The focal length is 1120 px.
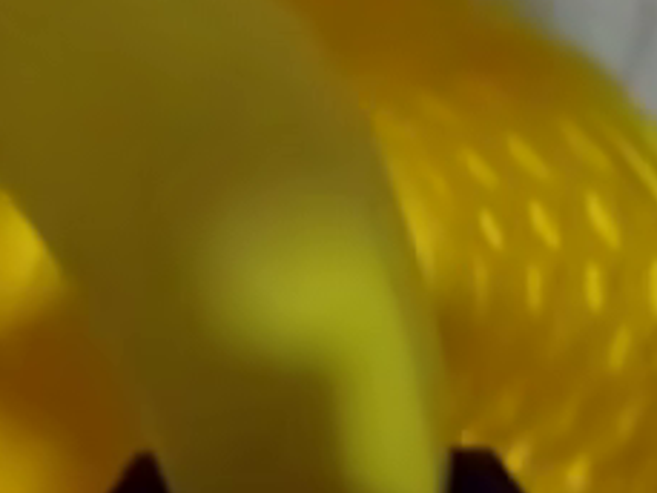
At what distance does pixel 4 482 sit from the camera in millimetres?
272

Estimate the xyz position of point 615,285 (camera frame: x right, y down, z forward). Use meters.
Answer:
(0.068, 0.009, 0.258)

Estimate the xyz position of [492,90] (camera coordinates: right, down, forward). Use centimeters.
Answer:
(3.6, -3.5, 24.5)

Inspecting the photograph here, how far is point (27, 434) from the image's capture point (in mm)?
273

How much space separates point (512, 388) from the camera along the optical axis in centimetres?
27.9

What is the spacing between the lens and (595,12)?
0.335 metres

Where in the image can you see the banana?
[222,290]

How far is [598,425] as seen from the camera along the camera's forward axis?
262mm

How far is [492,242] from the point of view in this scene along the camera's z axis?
0.273 metres

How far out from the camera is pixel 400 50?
0.243m

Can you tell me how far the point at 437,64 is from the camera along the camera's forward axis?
0.799 ft
